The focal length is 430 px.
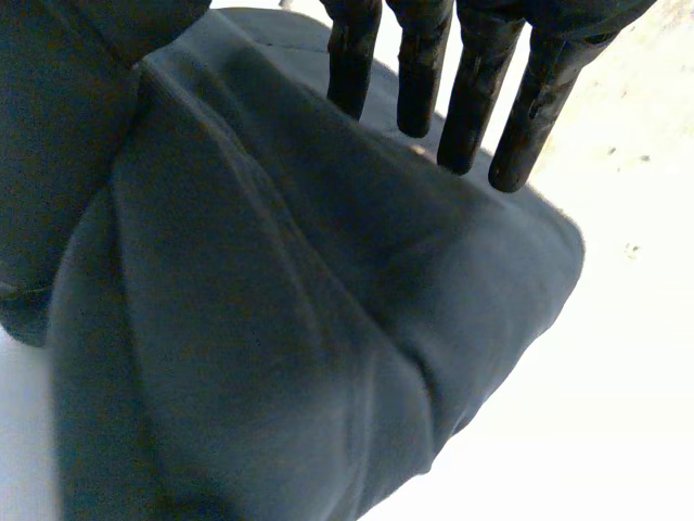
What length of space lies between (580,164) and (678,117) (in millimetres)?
117

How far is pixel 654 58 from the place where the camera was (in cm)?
53.9

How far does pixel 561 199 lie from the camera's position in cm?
60.7

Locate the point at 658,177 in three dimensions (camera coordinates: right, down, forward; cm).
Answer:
(40.5, -10.2, 54.3)

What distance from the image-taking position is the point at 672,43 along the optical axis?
1.735 ft

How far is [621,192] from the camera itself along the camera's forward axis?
56.7cm

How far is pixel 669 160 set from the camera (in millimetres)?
537

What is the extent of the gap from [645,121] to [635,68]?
0.069 m

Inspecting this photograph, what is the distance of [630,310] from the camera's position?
0.569 meters

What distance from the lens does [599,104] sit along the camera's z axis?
1.888ft

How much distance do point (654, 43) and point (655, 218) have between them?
22.2 cm

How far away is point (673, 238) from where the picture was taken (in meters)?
0.539

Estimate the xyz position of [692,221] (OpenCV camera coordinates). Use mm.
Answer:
(435, -44, 527)

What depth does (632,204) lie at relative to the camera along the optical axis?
561 millimetres

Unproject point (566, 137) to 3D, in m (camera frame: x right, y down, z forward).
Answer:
(0.316, -0.169, 0.600)

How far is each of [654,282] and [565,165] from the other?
7.63 inches

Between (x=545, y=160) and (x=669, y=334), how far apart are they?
28.2 cm
